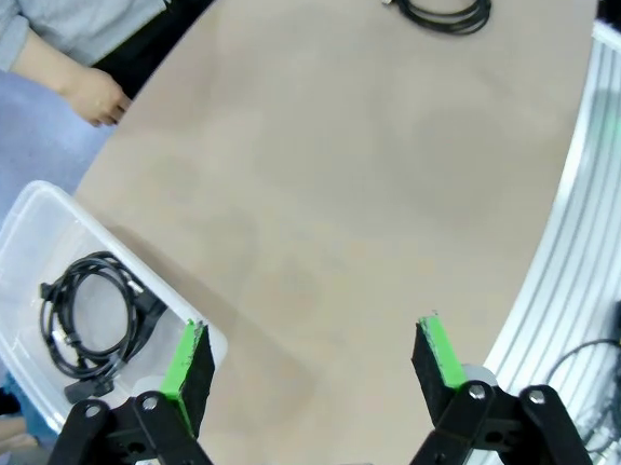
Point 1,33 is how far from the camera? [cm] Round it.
41 cm.
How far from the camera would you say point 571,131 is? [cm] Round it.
44 cm.
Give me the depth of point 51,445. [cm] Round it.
132 cm.
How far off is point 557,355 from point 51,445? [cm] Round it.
194 cm.
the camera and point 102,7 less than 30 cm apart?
No.
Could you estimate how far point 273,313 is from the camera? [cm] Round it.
44 cm.
